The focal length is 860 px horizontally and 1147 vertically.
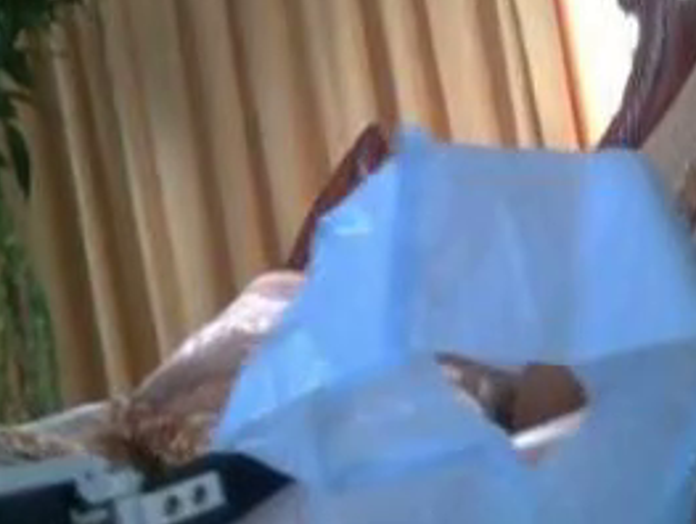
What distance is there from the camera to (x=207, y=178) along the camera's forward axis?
8.674ft

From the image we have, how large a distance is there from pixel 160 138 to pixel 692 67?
5.206 feet

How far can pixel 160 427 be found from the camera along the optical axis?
1071 millimetres

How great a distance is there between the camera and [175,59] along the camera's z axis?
263.2cm

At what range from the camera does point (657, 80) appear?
170.3 centimetres

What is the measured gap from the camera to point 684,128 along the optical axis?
5.374 feet

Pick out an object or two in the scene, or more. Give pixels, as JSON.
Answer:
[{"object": "bag", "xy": [475, 403]}]

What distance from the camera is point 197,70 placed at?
2622mm

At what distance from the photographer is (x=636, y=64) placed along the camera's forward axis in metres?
1.72

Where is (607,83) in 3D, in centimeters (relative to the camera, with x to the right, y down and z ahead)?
(68.1, -35.0, 225.9)

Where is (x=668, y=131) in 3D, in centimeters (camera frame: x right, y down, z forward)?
(62.1, -18.9, 165.8)

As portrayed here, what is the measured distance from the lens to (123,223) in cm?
270.4
